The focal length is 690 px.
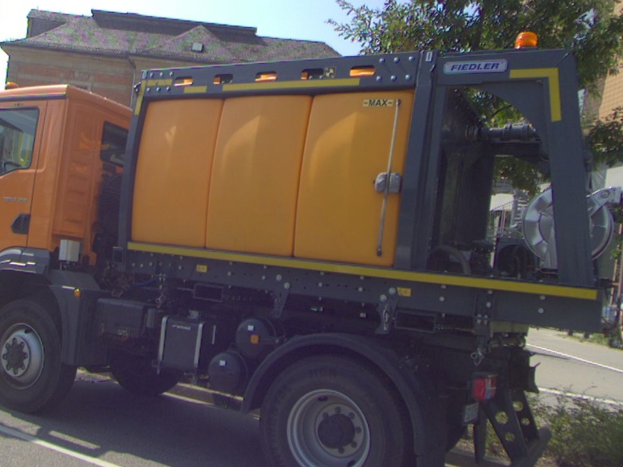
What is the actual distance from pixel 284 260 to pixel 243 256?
0.34m

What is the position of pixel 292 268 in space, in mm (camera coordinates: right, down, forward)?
(-148, 246, 5007)

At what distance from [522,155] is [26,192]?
4.53 metres

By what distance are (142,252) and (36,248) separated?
1219 millimetres

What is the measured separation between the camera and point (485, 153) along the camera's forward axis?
6597mm

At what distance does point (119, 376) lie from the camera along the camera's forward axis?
779 centimetres

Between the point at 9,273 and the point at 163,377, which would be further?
the point at 163,377

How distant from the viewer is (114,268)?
6.74 m

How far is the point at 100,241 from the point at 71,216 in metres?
1.25

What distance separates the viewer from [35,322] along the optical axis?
19.3 ft

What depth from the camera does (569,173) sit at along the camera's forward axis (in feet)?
21.6

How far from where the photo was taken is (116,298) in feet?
20.5

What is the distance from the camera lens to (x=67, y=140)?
20.0 ft

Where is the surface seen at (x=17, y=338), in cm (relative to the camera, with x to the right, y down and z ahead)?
(-269, 92, 588)

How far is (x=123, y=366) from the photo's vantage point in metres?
6.59

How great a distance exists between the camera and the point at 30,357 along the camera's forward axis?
230 inches

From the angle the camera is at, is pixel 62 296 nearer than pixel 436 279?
No

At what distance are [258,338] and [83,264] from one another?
90.9 inches

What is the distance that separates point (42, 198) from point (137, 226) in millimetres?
1133

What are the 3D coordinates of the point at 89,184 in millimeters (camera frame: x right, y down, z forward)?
(-2136, -467, 6369)

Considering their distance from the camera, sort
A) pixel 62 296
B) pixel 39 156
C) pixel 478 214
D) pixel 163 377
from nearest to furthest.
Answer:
pixel 62 296, pixel 39 156, pixel 478 214, pixel 163 377

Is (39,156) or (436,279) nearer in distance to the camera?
(436,279)

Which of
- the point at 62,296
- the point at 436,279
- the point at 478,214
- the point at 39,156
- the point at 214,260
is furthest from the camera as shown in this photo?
the point at 478,214
